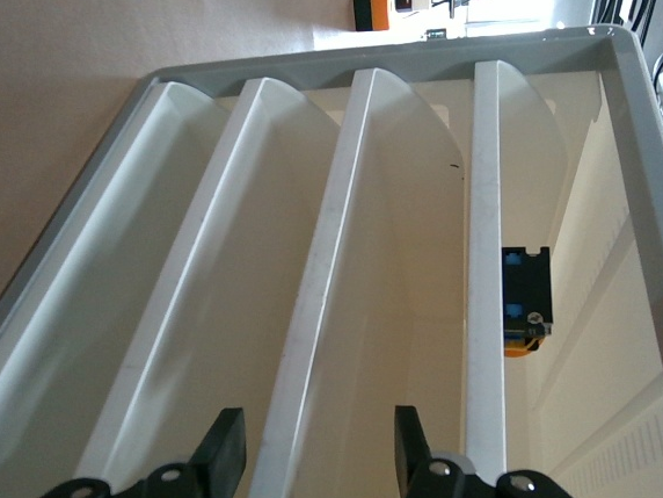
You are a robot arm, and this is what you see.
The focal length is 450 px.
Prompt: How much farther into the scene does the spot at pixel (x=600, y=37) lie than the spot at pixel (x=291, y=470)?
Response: 2.9 inches

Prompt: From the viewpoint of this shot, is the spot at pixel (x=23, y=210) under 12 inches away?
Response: Yes

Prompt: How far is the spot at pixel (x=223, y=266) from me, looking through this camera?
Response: 9.0 inches

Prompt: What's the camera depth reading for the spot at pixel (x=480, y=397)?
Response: 5.5 inches

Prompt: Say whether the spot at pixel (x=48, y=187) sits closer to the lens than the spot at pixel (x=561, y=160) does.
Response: Yes

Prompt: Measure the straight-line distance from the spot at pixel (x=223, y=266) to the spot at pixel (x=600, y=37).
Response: 8.8 inches

